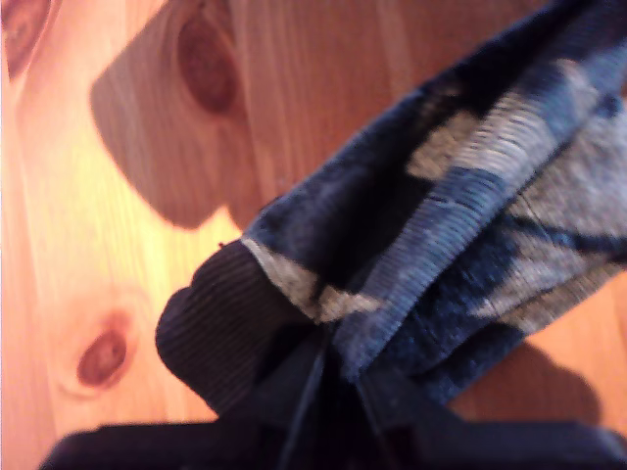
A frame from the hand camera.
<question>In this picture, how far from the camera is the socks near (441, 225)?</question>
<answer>The socks near (441, 225) sits about 109 mm away.</answer>
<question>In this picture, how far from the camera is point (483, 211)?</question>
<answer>Point (483, 211) sits about 109 mm away.</answer>
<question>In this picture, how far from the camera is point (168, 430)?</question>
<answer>Point (168, 430) sits about 57 mm away.</answer>
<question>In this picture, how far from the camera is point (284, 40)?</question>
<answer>Point (284, 40) sits about 144 mm away.</answer>
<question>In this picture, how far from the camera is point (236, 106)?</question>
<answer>Point (236, 106) sits about 149 mm away.</answer>
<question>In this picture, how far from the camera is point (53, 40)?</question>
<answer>Point (53, 40) sits about 166 mm away.</answer>
